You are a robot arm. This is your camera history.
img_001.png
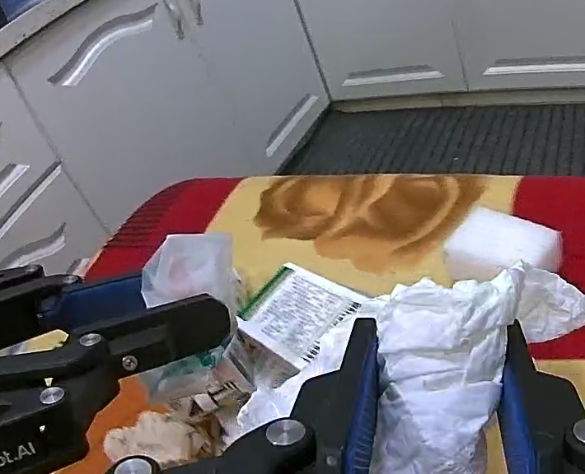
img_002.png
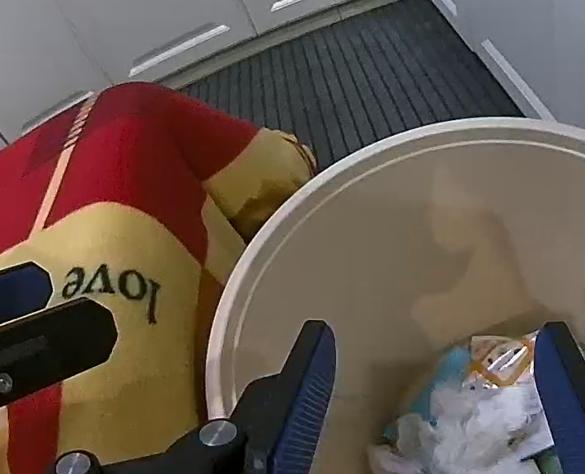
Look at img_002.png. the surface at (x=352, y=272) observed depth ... 13.4 inches
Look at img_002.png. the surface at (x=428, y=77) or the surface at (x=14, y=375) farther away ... The surface at (x=428, y=77)
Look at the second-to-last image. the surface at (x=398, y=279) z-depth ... 12.6 inches
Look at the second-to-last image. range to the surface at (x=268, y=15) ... 51.8 inches
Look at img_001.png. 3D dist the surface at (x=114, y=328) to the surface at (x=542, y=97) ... 55.1 inches
